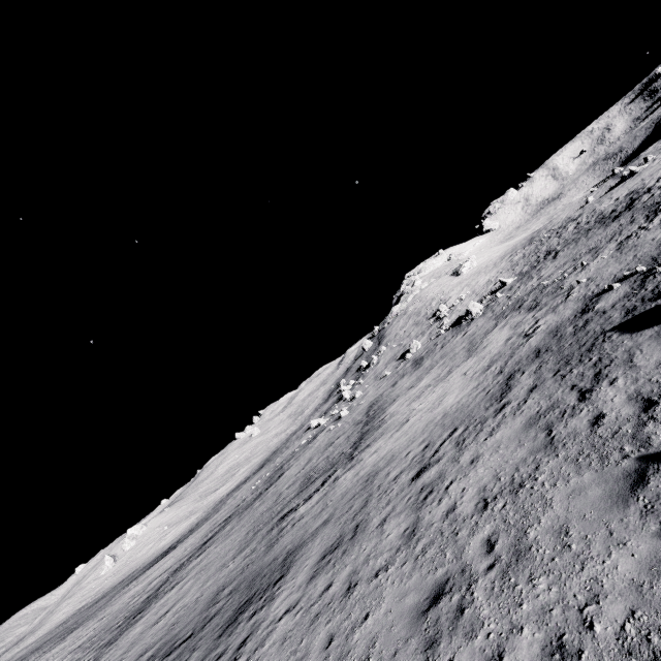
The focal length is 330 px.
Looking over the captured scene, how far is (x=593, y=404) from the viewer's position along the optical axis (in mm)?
8328

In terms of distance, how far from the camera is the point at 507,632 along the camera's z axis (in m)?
4.80

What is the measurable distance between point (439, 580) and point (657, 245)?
18758mm

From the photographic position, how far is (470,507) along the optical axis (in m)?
7.98

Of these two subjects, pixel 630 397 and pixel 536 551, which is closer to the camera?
pixel 536 551

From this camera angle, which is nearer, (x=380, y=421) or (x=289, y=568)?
(x=289, y=568)

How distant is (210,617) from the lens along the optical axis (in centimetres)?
1312

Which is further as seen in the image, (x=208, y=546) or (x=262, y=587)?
(x=208, y=546)

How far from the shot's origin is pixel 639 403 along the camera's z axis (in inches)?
284

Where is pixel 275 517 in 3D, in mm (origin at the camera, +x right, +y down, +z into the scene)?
(-3325, 11282, 19891)

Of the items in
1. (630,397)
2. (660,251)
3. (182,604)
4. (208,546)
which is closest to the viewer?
(630,397)

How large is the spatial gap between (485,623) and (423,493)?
5.08 m

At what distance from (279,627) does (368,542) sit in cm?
321

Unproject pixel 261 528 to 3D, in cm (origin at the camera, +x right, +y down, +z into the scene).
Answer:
(-413, 1189, 1988)

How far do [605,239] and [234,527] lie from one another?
3513cm

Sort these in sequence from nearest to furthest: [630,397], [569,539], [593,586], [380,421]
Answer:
[593,586]
[569,539]
[630,397]
[380,421]

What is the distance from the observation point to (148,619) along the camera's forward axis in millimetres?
19141

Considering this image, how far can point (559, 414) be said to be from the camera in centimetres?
896

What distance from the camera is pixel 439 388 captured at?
20.5 meters

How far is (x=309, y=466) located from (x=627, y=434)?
77.6ft

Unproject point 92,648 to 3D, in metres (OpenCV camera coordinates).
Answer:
(-15.71, 20.96, 21.81)

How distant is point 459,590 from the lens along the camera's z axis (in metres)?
6.06

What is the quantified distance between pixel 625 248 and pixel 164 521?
8410 cm
